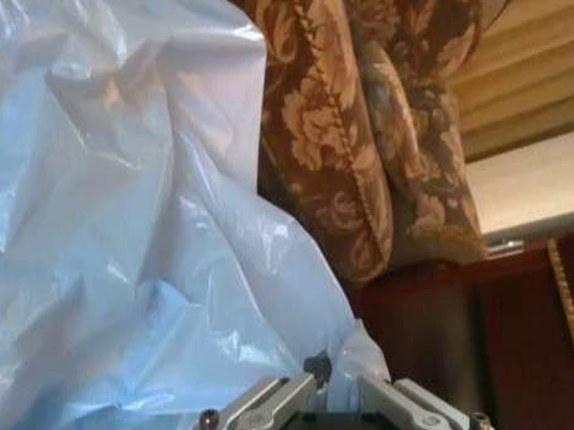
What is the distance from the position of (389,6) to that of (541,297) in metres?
0.96

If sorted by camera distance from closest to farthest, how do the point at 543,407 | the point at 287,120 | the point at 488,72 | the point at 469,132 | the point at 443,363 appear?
the point at 543,407 < the point at 443,363 < the point at 287,120 < the point at 488,72 < the point at 469,132

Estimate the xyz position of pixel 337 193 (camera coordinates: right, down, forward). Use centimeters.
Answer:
(12.6, -4.0, 100.6)

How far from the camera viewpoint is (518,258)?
0.68 m

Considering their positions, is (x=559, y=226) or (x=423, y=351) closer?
(x=423, y=351)

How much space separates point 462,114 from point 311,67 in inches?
97.38

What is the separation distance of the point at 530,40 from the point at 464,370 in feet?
7.96

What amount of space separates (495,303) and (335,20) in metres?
0.52

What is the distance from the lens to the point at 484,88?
2.75m

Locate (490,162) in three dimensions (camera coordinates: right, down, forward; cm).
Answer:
(138.4, -26.7, 266.8)

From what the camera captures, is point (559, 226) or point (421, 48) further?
point (559, 226)

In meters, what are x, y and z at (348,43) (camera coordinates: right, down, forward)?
(0.138, -0.286, 0.904)

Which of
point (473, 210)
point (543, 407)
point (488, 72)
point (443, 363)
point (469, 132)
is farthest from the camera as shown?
point (469, 132)

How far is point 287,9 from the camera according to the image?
0.72m

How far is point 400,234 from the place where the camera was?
1.30 meters

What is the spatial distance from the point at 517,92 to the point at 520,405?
8.582ft

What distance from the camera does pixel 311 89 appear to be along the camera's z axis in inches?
32.38

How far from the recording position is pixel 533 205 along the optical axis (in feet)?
7.80

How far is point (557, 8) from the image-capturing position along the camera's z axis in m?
2.31

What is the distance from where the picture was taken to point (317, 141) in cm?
90.0

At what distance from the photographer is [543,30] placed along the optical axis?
7.898 ft

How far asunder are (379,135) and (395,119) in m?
0.06
